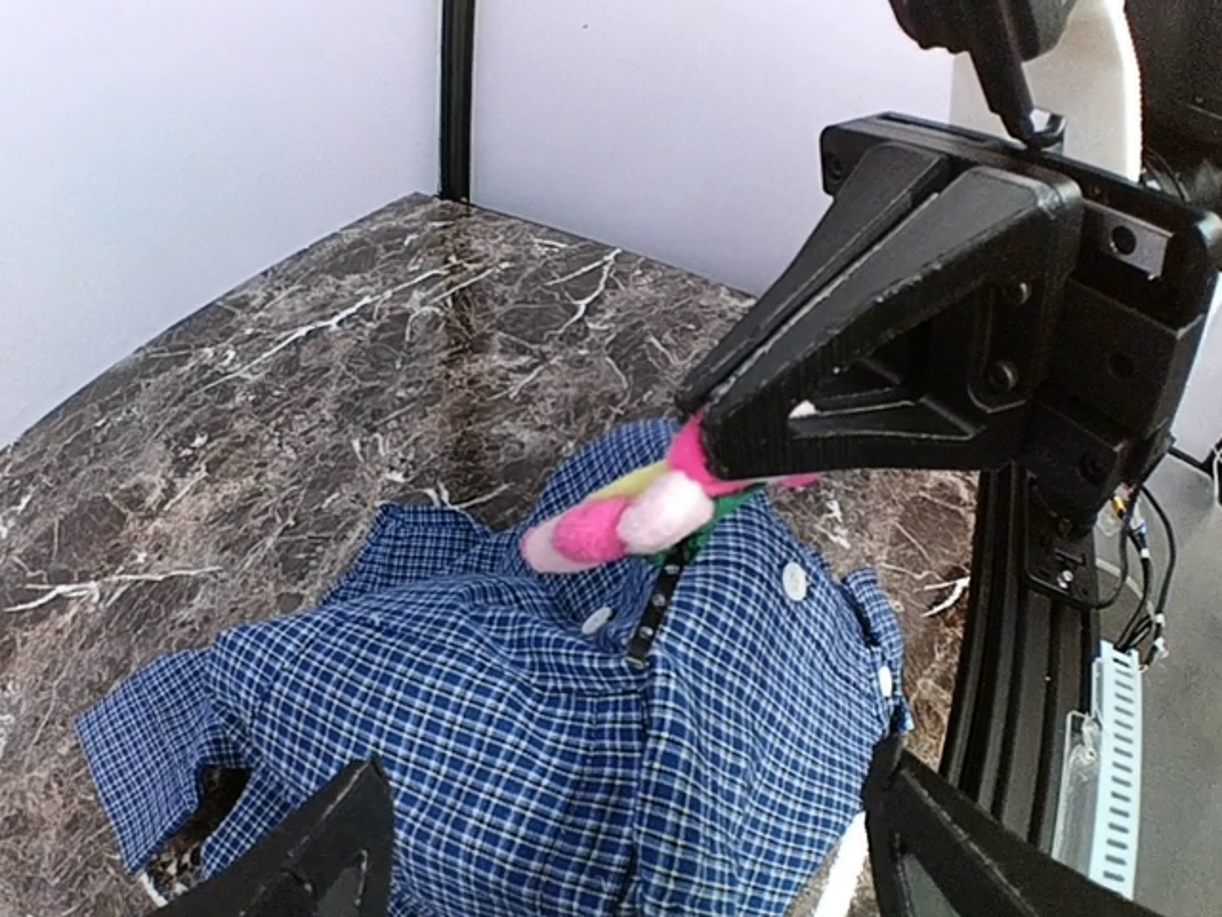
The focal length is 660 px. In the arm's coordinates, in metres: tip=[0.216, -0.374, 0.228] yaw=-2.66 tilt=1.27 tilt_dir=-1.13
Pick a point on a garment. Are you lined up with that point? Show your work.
Garment: pixel (569, 782)
Spot straight below the gripper: (587, 890)
Error right in the image ≈ -0.006 m
Error up in the image ≈ 0.028 m
Image right, in the arm's axes = (cos(yaw), sin(yaw)) = (cos(-2.66), sin(-2.66)) = (-0.886, -0.463)
Image up, in the arm's axes = (-sin(yaw), cos(yaw)) = (0.463, -0.886)
Move = error right · image right + error up · image up = -0.006 · (-0.886, -0.463) + 0.028 · (0.463, -0.886) = (0.018, -0.022) m
Target = tip + move = (0.216, -0.374) + (0.018, -0.022) = (0.234, -0.396) m
Distance to move = √(0.018² + (-0.022)²) = 0.028 m
Lined up (within 0.02 m)? 0.028 ≥ 0.02, so no
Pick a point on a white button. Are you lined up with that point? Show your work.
White button: pixel (795, 581)
Spot straight below the gripper: (587, 890)
Error right in the image ≈ 0.064 m
Error up in the image ≈ 0.090 m
Image right, in the arm's axes = (cos(yaw), sin(yaw)) = (cos(-2.66), sin(-2.66)) = (-0.886, -0.463)
Image up, in the arm's axes = (-sin(yaw), cos(yaw)) = (0.463, -0.886)
Move = error right · image right + error up · image up = 0.064 · (-0.886, -0.463) + 0.090 · (0.463, -0.886) = (-0.015, -0.109) m
Target = tip + move = (0.216, -0.374) + (-0.015, -0.109) = (0.201, -0.483) m
Distance to move = √((-0.015)² + (-0.109)²) = 0.110 m
Lined up (within 0.02 m)? 0.110 ≥ 0.02, so no
